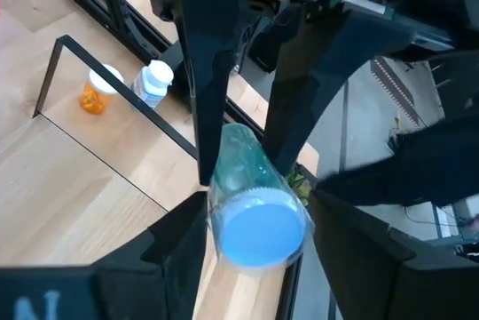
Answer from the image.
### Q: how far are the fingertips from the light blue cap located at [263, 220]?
22 millimeters

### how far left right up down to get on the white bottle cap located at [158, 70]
left: 121 millimeters, up: 26 millimeters

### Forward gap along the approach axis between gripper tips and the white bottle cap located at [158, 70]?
352 millimeters

